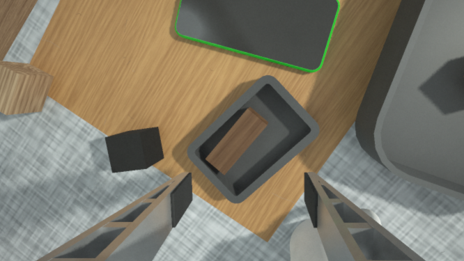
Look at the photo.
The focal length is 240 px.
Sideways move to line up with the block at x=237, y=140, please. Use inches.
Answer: 0.6 inches to the left
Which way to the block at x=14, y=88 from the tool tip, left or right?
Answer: left
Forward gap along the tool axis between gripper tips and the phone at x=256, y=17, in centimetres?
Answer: about 10.0 centimetres
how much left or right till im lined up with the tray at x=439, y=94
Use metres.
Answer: 0.171 metres to the right
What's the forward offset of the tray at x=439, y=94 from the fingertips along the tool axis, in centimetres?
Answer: about 9.4 centimetres
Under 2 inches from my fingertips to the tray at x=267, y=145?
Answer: nope
